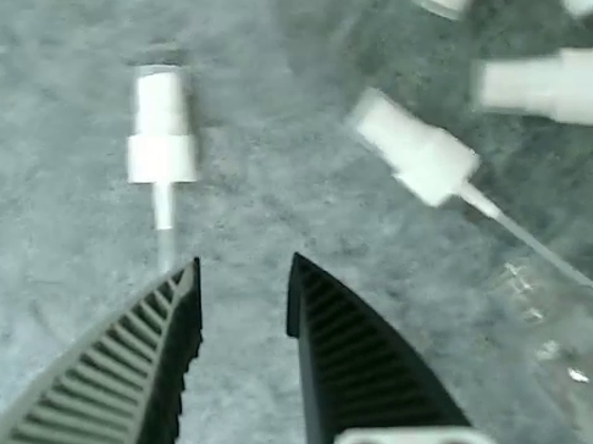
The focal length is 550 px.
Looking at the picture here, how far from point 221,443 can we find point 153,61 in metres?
0.151

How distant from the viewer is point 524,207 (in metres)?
0.195

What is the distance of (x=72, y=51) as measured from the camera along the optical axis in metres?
0.197

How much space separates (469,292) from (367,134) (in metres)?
0.067

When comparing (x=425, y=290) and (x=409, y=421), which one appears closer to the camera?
(x=409, y=421)

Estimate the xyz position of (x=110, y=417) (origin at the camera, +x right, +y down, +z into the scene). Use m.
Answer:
(-0.029, 0.030, 0.085)

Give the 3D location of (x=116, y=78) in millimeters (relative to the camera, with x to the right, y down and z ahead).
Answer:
(-66, -52, 197)

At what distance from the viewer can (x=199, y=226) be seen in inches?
8.07

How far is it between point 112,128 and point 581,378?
19.0 centimetres

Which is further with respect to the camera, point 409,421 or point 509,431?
point 509,431

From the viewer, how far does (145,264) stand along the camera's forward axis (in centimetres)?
21.0

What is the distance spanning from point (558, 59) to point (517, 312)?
8.6 cm

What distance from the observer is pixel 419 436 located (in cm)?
7.9

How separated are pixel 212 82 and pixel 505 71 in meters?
0.098

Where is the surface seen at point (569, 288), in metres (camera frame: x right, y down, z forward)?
(0.094, 0.023, 0.197)

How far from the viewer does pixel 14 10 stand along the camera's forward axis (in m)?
0.196

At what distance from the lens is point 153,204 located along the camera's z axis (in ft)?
0.673

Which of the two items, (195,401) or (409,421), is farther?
(195,401)

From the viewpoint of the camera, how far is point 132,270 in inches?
8.31

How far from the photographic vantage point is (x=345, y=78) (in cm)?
19.1
